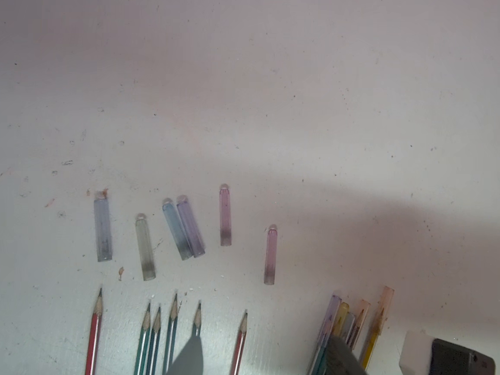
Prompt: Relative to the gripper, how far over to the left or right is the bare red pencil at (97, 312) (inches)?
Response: left 5.3 inches

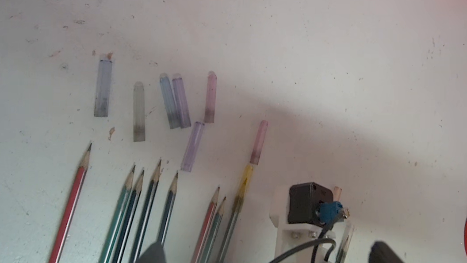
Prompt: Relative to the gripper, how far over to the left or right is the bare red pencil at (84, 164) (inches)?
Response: left 6.0 inches

